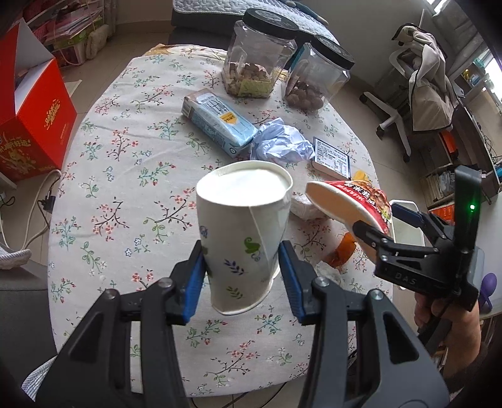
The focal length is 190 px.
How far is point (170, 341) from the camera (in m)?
0.05
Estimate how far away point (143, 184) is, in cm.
23.0
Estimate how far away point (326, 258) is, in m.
0.27
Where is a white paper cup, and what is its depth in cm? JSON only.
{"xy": [243, 199], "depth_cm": 9.0}
